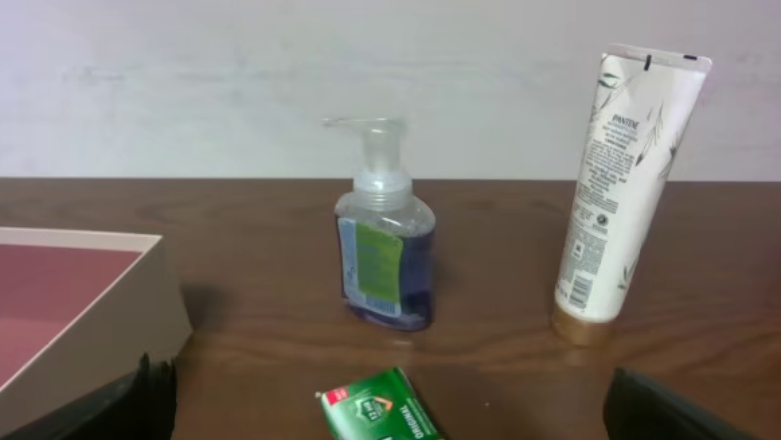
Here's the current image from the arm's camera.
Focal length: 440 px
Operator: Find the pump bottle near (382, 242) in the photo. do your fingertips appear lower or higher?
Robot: lower
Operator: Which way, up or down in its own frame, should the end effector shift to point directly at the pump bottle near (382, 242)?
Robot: down
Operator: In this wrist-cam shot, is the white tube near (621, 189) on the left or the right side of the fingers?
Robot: right
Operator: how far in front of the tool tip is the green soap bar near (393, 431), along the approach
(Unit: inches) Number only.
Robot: 4.1
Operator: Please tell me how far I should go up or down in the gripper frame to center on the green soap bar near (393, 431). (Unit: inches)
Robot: down by 4.9
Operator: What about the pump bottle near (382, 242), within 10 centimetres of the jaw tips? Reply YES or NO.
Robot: NO
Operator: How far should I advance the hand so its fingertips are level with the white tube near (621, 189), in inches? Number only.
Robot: 7.4
